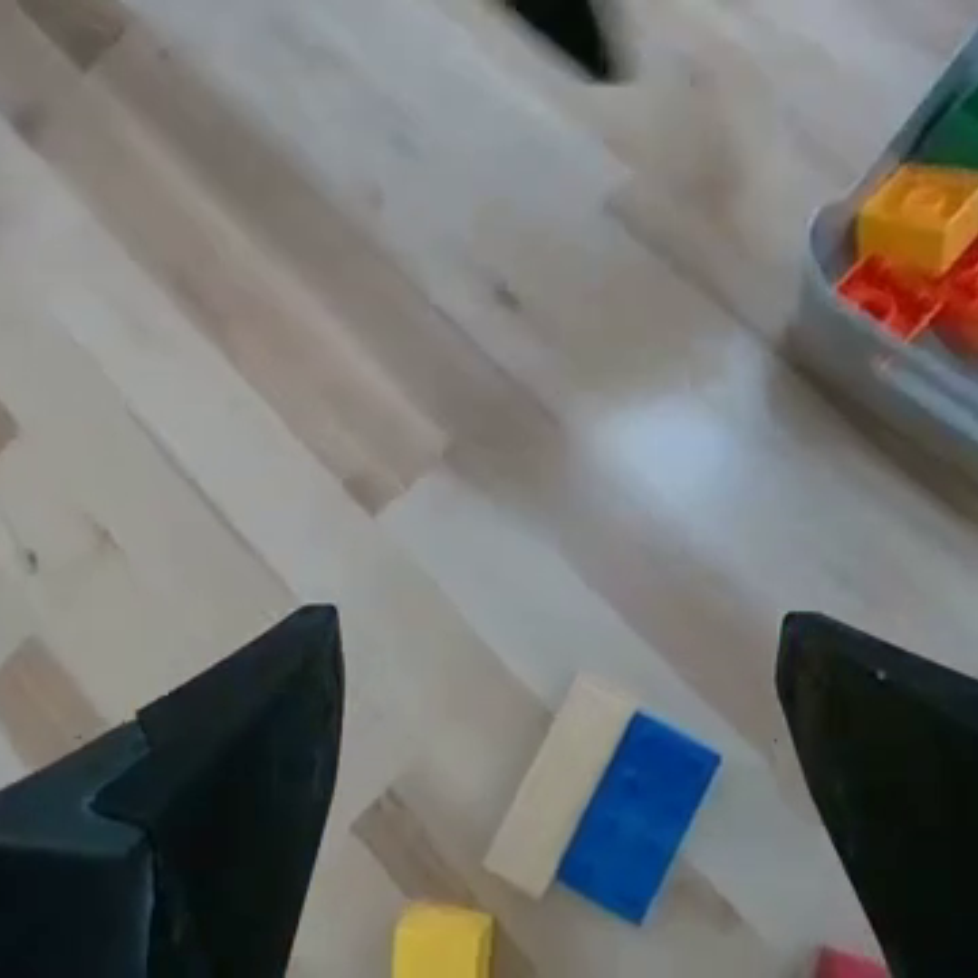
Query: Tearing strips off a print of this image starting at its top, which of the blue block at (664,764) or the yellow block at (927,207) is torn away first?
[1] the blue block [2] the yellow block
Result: 2
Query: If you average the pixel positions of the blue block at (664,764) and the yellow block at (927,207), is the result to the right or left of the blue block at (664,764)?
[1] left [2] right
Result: 2
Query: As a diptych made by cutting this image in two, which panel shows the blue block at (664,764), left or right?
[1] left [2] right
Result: 2
